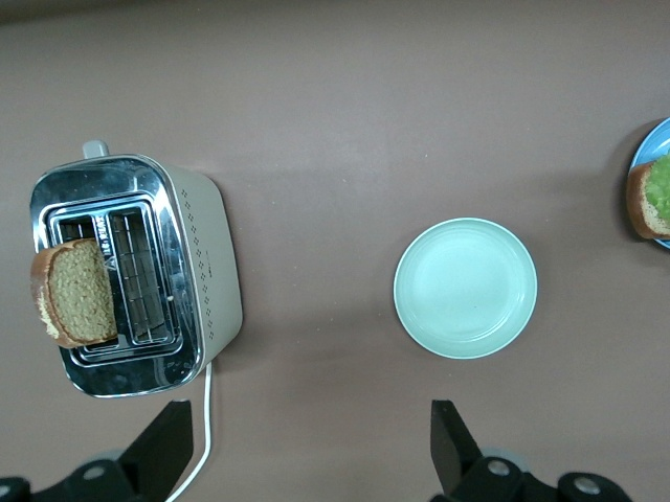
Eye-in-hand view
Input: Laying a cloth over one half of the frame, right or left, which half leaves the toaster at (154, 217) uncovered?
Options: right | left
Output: right
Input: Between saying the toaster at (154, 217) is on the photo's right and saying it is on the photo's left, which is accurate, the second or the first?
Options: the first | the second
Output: the second
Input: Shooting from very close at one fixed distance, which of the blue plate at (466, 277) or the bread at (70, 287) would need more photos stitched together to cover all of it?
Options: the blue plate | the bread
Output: the blue plate
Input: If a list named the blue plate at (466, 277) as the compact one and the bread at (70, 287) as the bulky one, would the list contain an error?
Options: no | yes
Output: yes
